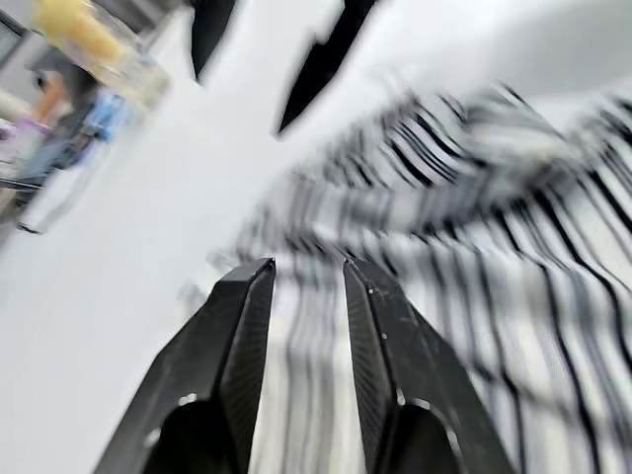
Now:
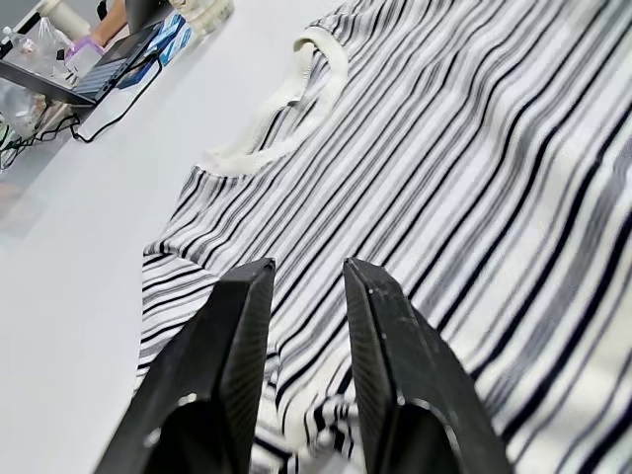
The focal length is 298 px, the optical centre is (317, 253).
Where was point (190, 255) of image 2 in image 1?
hidden
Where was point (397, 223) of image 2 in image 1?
hidden
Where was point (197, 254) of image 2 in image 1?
hidden
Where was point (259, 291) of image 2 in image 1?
on the gripper
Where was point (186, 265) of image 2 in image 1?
hidden
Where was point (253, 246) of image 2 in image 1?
hidden
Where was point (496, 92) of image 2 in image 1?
moved
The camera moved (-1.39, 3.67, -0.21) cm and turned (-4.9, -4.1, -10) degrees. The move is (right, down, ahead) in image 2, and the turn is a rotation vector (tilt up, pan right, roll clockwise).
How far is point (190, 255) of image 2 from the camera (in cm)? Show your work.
Match in image 1: hidden, so can't triangulate
Estimated depth ≈ 22.8 cm
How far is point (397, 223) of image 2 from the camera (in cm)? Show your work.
Match in image 1: hidden, so can't triangulate
Estimated depth ≈ 16.4 cm
